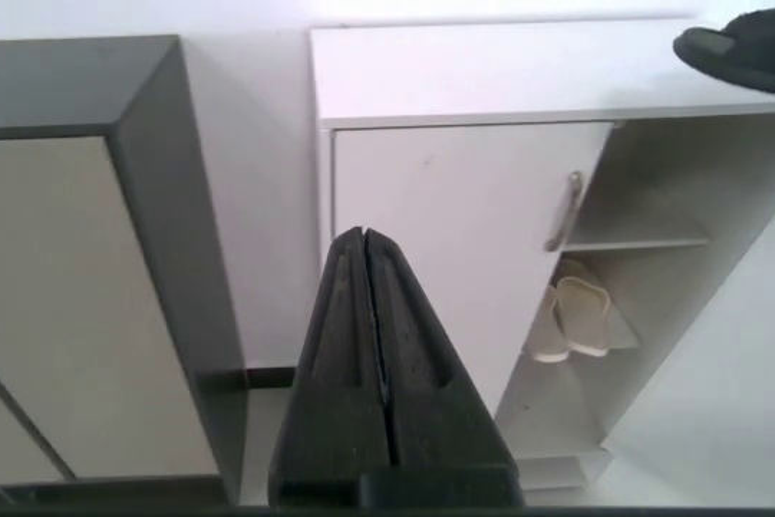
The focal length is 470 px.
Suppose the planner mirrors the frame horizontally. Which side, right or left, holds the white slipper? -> left
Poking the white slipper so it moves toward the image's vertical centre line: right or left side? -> right
